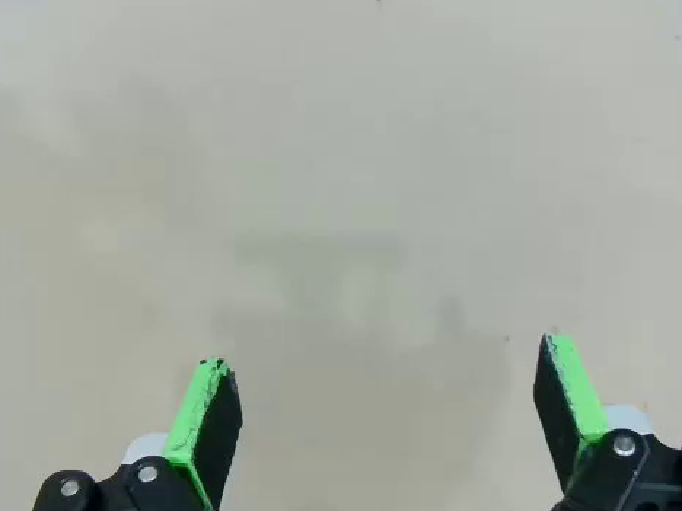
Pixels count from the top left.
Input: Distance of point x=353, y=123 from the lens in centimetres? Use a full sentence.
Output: The range from the camera to point x=353, y=123 is 26.6 centimeters.
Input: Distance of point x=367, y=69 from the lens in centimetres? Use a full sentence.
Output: The range from the camera to point x=367, y=69 is 27.0 centimeters.
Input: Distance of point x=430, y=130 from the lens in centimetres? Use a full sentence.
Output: The range from the camera to point x=430, y=130 is 26.7 centimeters.
